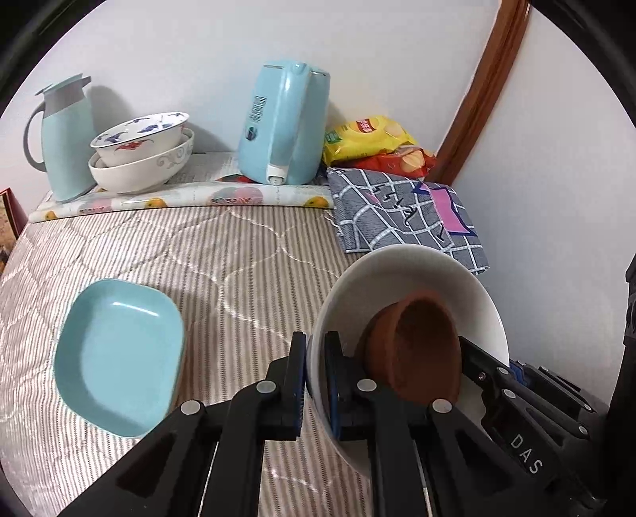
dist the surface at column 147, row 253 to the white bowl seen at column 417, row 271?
30.0cm
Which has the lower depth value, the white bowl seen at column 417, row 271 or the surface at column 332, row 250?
the white bowl seen at column 417, row 271
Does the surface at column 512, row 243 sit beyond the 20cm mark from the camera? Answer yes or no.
yes
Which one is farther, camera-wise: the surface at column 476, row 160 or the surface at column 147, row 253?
the surface at column 476, row 160
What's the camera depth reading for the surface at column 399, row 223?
33.2cm
